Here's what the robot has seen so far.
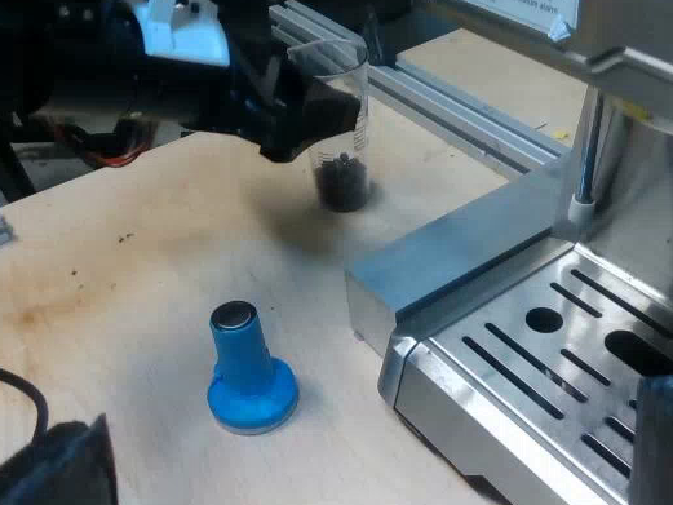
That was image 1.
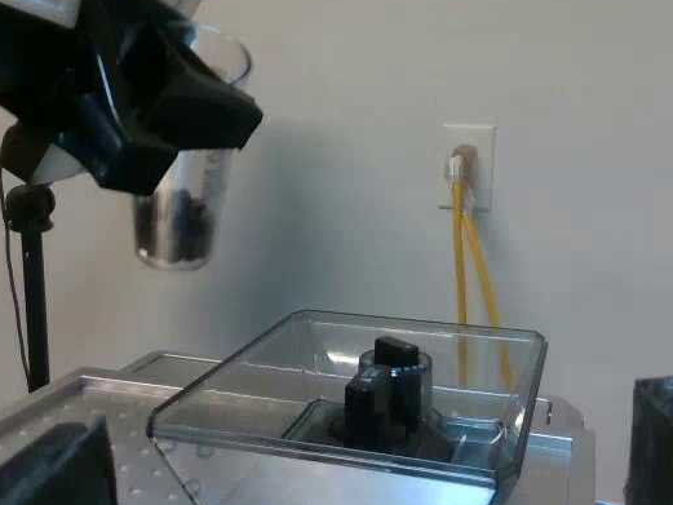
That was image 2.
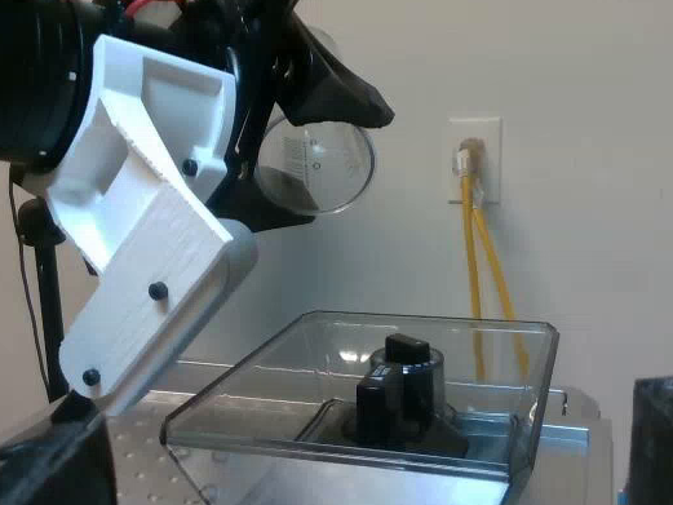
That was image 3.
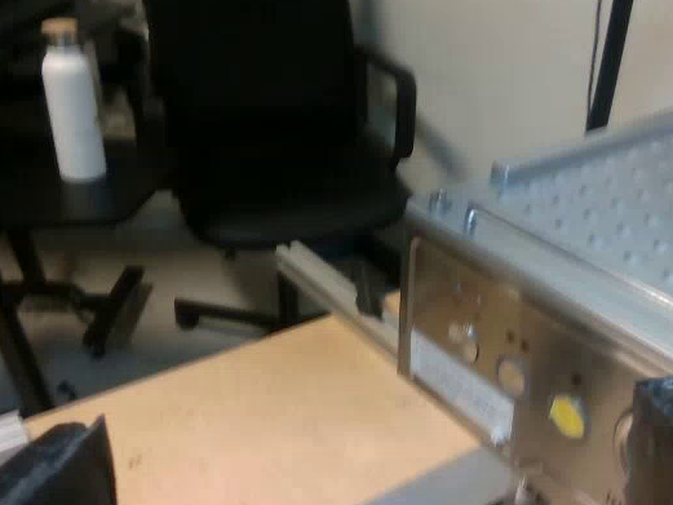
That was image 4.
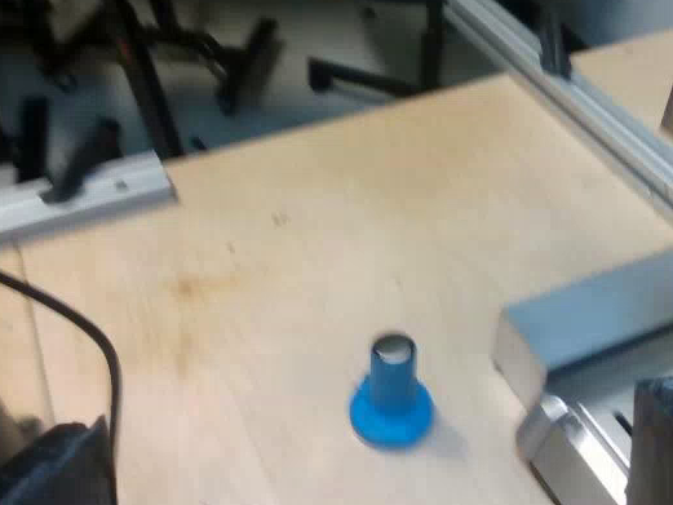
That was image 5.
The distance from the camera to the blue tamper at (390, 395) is 17 inches.
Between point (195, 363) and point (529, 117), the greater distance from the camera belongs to point (529, 117).
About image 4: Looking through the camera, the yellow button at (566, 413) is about 12 inches away.
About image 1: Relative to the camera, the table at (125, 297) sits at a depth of 21 inches.
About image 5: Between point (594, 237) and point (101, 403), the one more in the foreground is point (101, 403).
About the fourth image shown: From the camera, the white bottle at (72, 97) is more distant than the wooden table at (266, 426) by 22 inches.
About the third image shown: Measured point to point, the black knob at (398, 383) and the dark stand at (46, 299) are 32 inches apart.
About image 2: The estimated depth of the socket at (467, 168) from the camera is 44 inches.
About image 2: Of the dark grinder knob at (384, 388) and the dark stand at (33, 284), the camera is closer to the dark grinder knob.
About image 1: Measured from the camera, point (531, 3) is 10 inches away.
